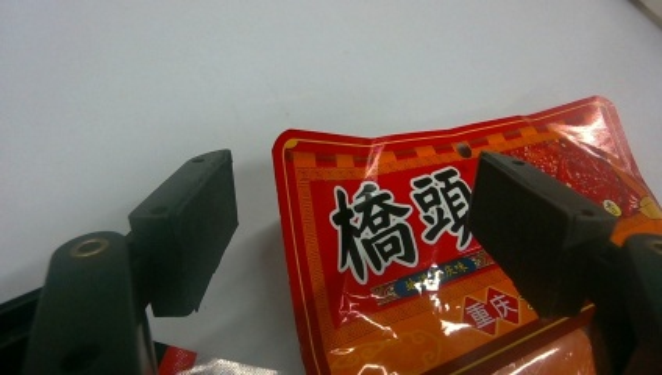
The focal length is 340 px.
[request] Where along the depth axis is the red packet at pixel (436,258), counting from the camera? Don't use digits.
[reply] twelve centimetres
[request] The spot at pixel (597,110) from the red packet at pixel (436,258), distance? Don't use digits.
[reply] thirteen centimetres
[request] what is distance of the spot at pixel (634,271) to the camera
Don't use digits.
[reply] six centimetres
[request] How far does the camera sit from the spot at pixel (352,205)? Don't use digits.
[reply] twelve centimetres
